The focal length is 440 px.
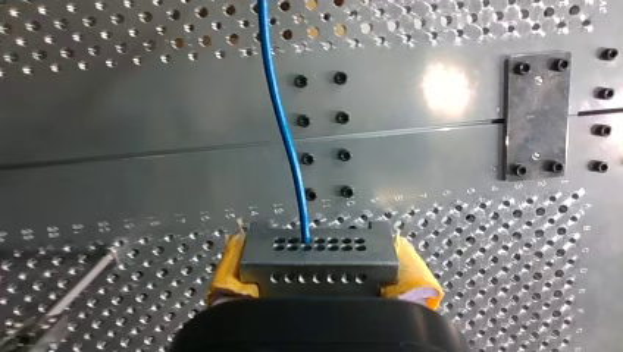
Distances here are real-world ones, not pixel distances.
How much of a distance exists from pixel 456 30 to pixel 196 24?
194 mm

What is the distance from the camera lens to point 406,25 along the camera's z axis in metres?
0.334

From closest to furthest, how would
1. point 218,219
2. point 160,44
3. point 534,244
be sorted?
point 160,44, point 218,219, point 534,244

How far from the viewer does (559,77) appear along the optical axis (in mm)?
345

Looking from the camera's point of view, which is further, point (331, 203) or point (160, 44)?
point (331, 203)

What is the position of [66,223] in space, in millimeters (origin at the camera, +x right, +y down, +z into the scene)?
(-195, 28, 353)

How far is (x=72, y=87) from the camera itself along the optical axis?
0.329 meters

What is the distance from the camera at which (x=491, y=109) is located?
0.353 metres

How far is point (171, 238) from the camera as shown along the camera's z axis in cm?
36.4

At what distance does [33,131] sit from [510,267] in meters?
0.403

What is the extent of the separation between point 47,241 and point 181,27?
0.200 m

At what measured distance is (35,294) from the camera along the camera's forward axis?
1.195 feet

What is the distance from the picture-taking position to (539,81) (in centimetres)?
34.6

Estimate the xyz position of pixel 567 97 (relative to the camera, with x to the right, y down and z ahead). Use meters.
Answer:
(0.200, -0.072, 0.349)

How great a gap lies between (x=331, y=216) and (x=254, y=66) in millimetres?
133

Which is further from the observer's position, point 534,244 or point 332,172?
point 534,244

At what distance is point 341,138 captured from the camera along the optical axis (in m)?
0.351

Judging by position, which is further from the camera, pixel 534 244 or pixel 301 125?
pixel 534 244

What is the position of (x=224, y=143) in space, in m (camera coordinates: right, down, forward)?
(-0.070, -0.036, 0.346)

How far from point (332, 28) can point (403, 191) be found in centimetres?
14.0

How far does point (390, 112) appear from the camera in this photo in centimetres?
34.8

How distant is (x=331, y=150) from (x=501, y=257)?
0.581ft

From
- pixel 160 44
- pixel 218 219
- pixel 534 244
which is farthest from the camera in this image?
pixel 534 244
